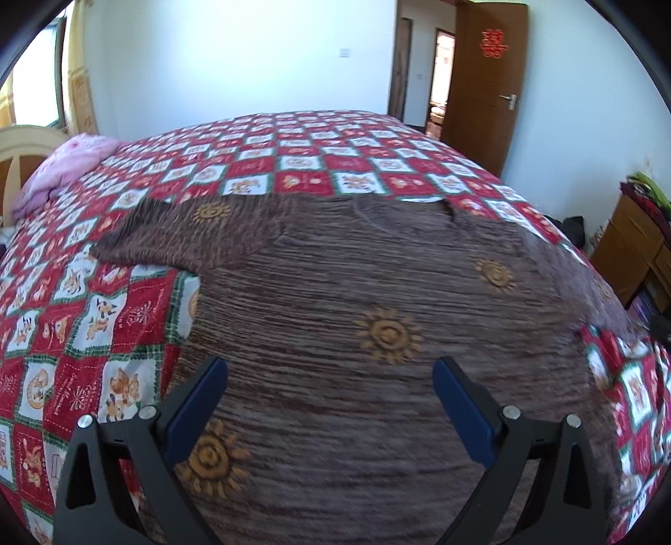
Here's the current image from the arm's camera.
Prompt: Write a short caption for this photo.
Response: Sun-patterned top spread out on a patchwork-style bedspread

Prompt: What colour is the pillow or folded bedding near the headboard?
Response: It is light pink, or pinkish lilac.

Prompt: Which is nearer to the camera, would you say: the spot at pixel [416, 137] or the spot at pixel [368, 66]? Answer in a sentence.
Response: It's the spot at pixel [416, 137].

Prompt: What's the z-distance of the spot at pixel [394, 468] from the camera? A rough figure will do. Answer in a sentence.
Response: I'd say 127 millimeters.

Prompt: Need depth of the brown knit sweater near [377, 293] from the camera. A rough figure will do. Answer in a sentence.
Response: The camera is 226 millimeters from the brown knit sweater near [377, 293].

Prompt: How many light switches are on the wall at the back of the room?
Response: There is one light switch on the back wall.

